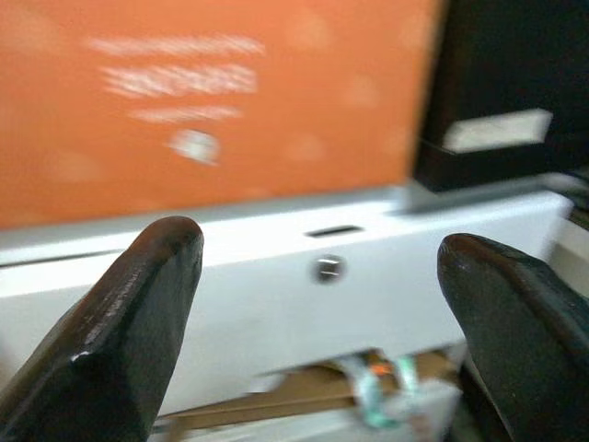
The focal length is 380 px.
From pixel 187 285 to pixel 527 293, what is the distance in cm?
7.2

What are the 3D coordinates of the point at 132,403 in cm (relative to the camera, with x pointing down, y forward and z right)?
(3.1, 6.4, -2.9)

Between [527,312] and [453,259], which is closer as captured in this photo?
[527,312]

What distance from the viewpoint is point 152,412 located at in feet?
0.24

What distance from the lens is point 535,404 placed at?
0.219 feet

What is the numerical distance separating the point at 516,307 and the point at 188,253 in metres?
0.07

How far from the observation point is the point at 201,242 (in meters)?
0.10

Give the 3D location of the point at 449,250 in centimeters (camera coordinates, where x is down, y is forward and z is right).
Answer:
(0.7, 9.7, 3.9)

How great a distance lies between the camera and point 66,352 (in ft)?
0.18

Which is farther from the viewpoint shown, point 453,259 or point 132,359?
point 453,259

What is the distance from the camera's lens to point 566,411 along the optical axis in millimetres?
60

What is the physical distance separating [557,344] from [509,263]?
0.062 ft

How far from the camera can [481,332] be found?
8.2 centimetres

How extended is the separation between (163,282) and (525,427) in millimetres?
73

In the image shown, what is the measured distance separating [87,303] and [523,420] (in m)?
0.08

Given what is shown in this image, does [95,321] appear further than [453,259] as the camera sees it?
No

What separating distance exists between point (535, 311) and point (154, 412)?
75mm

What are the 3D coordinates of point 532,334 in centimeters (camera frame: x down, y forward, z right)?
(2.0, 6.6, 4.1)

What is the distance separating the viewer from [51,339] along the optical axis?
0.06 m

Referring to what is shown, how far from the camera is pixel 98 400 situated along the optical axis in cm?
5.7

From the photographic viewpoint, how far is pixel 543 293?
2.65 inches
